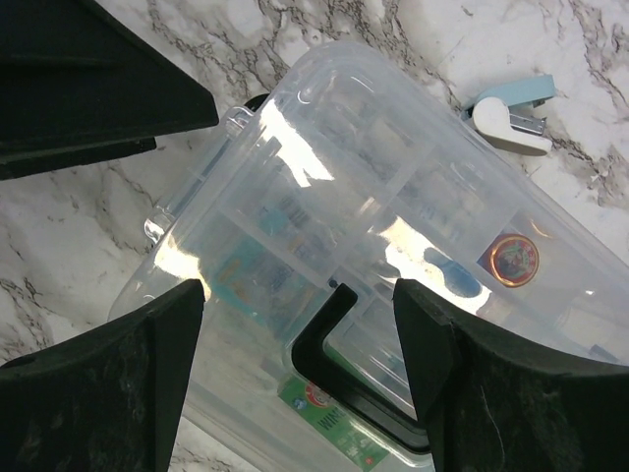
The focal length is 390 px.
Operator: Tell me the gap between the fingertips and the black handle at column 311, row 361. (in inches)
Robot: 1.4
